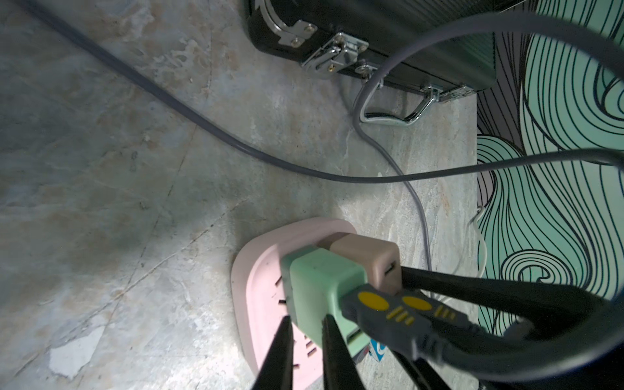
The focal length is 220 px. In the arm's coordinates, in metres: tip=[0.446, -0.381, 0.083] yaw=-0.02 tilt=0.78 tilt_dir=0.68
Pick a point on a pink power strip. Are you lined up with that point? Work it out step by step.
Pink power strip: at (258, 297)
Going straight down, the gripper lands at: (266, 292)
Gap right in the image ≈ -0.005 m
Gap up in the image ≈ -0.001 m
Image right, in the arm's axes = (cos(yaw), sin(yaw)) = (cos(-0.02), sin(-0.02)) = (1.000, -0.020)
Image up, in the arm's axes = (-sin(yaw), cos(yaw)) = (0.020, 1.000)
Move = gap right * image right + gap up * image up = -0.005 * (1.000, -0.020) + (-0.001) * (0.020, 1.000) = (-0.005, -0.001) m
New position = tip + move = (0.446, -0.381) + (-0.005, -0.001) = (0.441, -0.382) m
Distance to move = sqrt((-0.005)^2 + (-0.001)^2) = 0.005 m
Lined up (within 0.02 m)? 0.005 < 0.02, so yes
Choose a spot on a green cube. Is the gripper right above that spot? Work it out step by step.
Green cube: at (326, 275)
Going straight down, the gripper lands at: (266, 292)
Gap right in the image ≈ 0.015 m
Gap up in the image ≈ 0.015 m
Image right, in the arm's axes = (cos(yaw), sin(yaw)) = (cos(-0.02), sin(-0.02)) = (1.000, -0.020)
Image up, in the arm's axes = (-sin(yaw), cos(yaw)) = (0.020, 1.000)
Move = gap right * image right + gap up * image up = 0.015 * (1.000, -0.020) + 0.015 * (0.020, 1.000) = (0.015, 0.015) m
New position = tip + move = (0.446, -0.381) + (0.015, 0.015) = (0.461, -0.366) m
Distance to move = sqrt(0.015^2 + 0.015^2) = 0.021 m
Lined up (within 0.02 m)? 0.021 >= 0.02, so no
